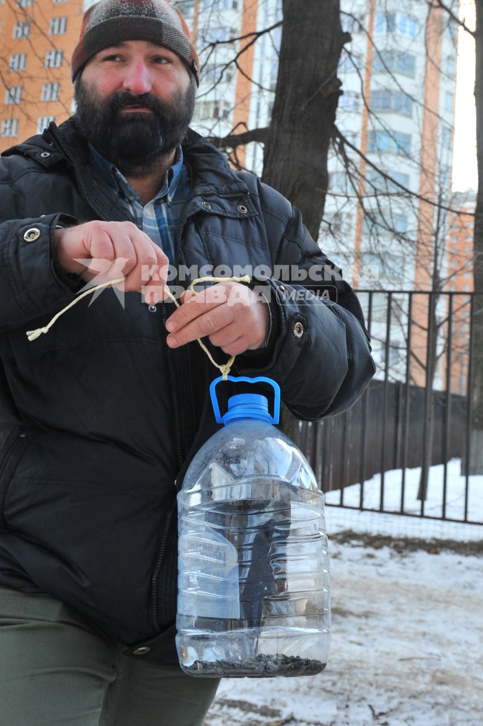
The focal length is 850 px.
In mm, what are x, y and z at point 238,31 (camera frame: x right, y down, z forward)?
(-31, -3666, 9179)

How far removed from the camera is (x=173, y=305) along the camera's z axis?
75.4 inches

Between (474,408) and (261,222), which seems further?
(474,408)

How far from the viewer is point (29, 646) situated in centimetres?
166

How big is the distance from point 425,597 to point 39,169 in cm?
495

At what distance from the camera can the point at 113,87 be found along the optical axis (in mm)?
2073

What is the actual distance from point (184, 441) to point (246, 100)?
6.93 meters

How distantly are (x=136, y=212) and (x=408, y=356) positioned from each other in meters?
6.26

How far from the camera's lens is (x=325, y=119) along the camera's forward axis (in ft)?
18.4

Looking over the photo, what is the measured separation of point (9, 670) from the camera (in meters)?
1.63

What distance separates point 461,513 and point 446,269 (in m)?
9.86

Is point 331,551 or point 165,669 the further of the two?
point 331,551

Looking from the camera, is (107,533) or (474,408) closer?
(107,533)

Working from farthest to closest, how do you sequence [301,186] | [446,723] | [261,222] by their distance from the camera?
1. [301,186]
2. [446,723]
3. [261,222]

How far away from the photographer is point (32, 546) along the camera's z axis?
1.72m

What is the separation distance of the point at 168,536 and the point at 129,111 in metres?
1.00

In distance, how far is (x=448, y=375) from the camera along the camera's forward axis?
8944mm

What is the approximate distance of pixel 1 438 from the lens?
1774mm

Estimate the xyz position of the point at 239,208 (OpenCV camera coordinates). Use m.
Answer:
(-0.01, -0.39, 2.14)

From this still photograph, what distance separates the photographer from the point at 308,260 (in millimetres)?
2270

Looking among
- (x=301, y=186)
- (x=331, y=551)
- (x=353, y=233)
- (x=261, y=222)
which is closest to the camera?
(x=261, y=222)

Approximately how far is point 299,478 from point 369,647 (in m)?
3.49

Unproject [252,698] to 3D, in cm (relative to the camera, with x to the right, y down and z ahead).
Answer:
(5, 164, 436)
